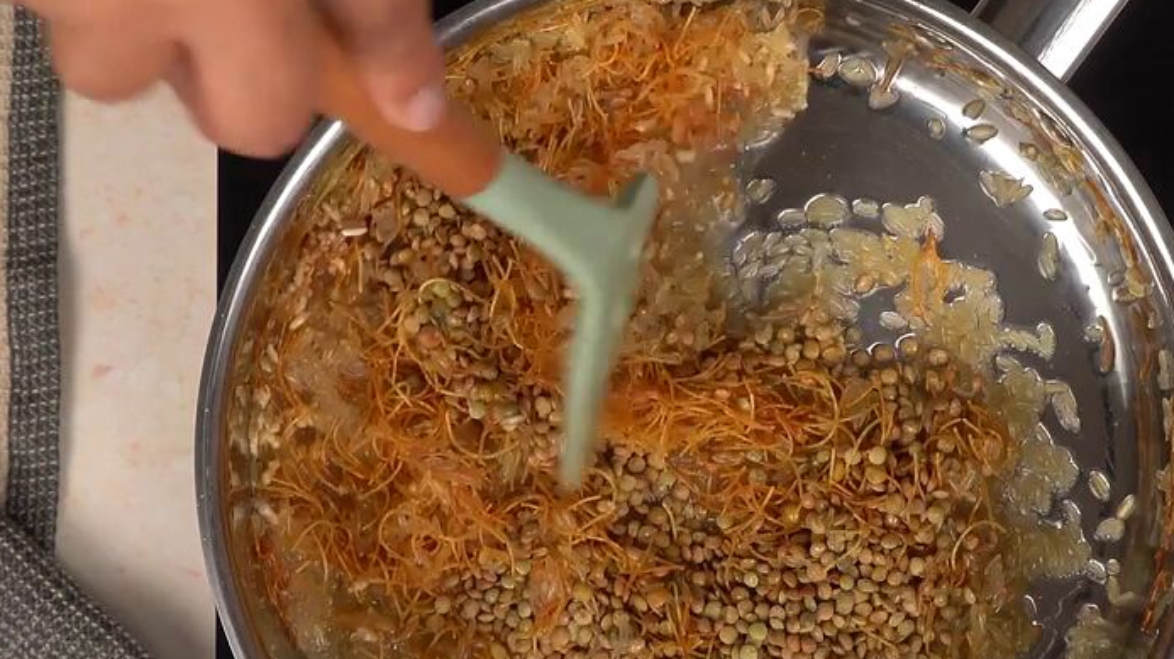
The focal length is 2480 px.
the silicone spatula near (542,226) z-depth (millimeters): 545
distance from the cooking utensil near (1007,222) to the silicone spatula near (542,226) (millimeters): 166
